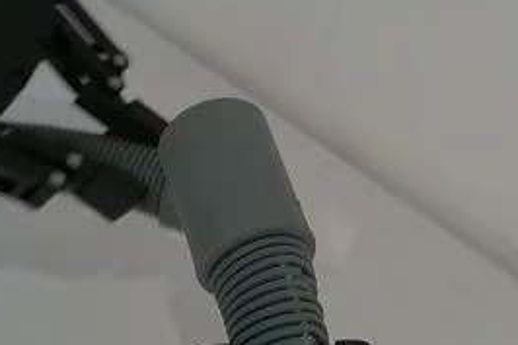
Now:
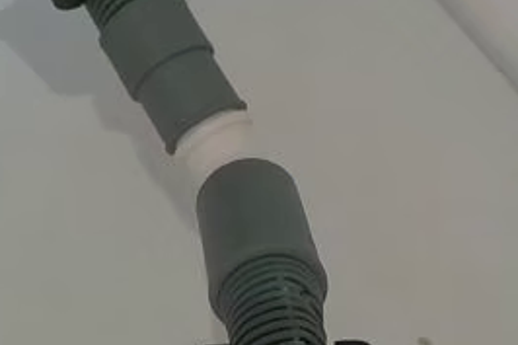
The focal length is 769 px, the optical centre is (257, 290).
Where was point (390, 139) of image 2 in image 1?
hidden
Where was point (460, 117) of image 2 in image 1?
hidden
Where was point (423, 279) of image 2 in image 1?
out of view
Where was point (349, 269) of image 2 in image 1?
out of view
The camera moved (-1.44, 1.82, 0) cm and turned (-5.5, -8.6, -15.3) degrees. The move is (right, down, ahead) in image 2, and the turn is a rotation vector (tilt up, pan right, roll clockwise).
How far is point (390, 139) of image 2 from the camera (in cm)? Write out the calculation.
Match in image 1: hidden, so can't triangulate
Depth ≈ 34.1 cm
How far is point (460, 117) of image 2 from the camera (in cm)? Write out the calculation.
Match in image 1: hidden, so can't triangulate
Depth ≈ 36.0 cm
